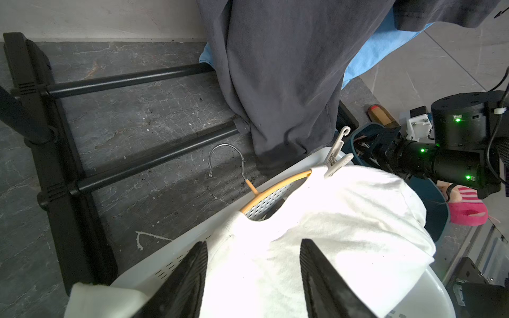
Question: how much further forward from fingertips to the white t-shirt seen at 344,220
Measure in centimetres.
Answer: 11.4 cm

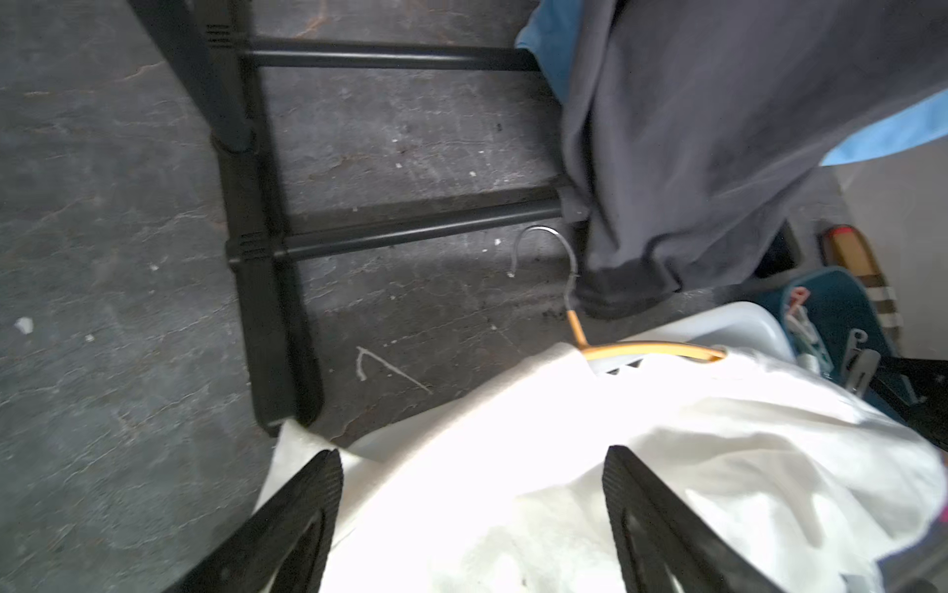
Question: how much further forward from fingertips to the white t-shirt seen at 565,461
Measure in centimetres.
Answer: 6.9 cm

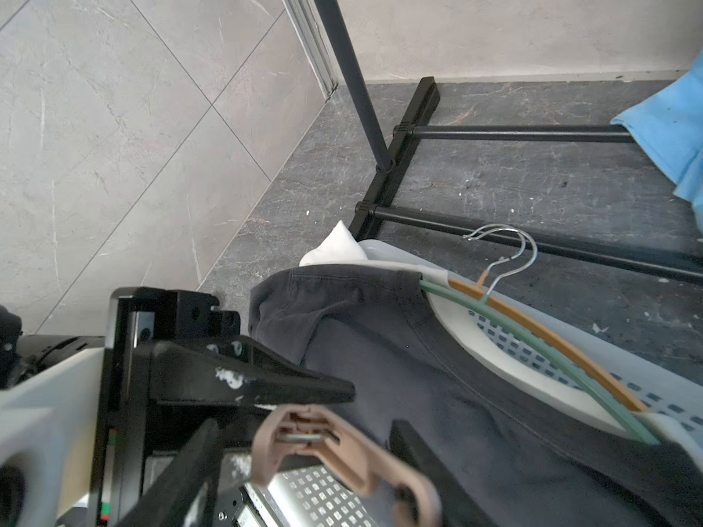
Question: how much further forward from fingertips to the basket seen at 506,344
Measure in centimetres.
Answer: 13.0 cm

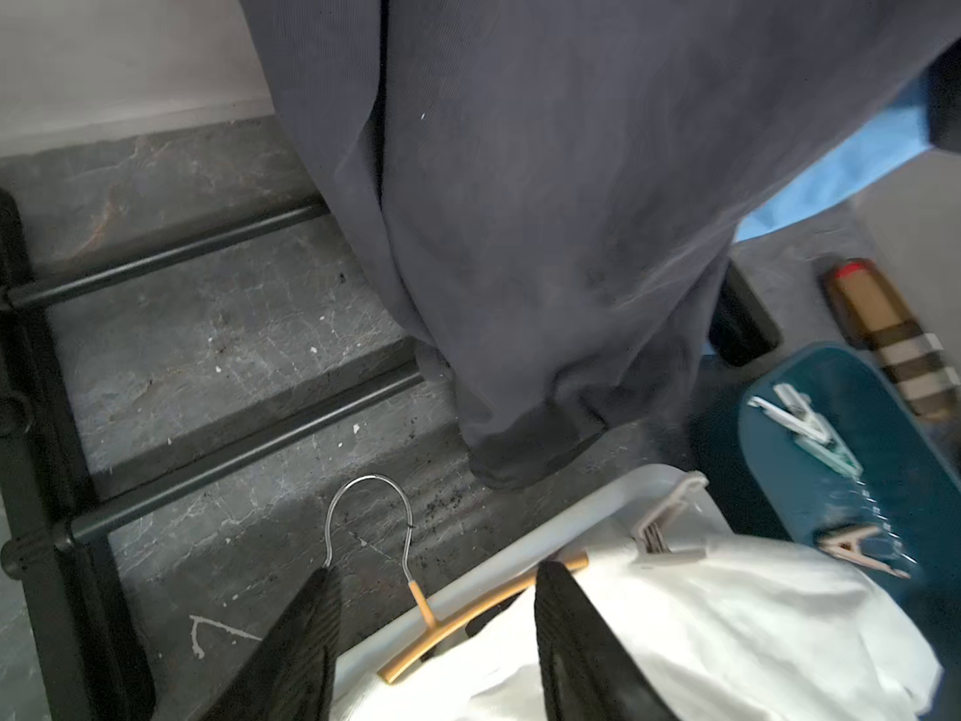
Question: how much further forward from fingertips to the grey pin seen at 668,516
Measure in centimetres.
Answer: 10.3 cm

